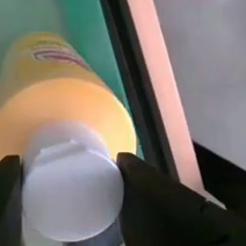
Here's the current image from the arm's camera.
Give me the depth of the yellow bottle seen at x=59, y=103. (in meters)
It's roughly 0.116 meters from the lens.
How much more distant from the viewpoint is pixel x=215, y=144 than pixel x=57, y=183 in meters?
1.250 meters behind.
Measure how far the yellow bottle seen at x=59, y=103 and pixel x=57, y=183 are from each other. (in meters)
The distance is about 0.032 meters.
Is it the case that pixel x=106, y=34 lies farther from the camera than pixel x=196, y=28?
nope
